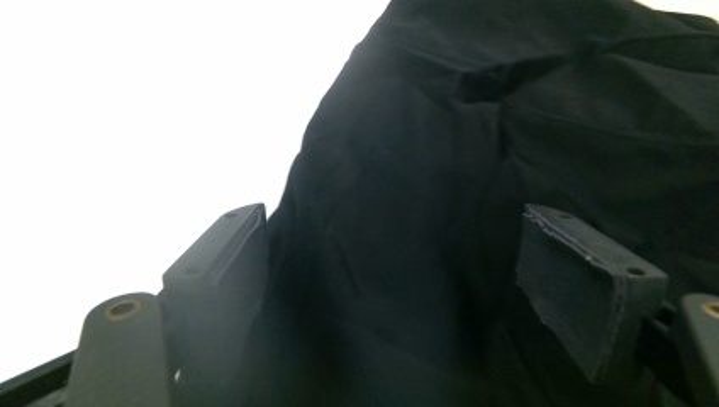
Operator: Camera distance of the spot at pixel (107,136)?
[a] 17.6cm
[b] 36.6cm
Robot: [a] 17.6cm
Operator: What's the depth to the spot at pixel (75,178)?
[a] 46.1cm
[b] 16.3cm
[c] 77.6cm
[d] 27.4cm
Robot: [b] 16.3cm
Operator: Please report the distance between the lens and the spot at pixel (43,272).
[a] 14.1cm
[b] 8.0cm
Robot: [a] 14.1cm
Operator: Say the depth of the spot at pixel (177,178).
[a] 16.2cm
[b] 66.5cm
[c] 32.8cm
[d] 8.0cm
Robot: [a] 16.2cm
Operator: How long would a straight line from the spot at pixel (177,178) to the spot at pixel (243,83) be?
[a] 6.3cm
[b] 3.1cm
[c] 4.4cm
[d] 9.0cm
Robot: [a] 6.3cm
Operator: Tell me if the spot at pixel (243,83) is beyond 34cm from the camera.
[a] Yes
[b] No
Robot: [b] No
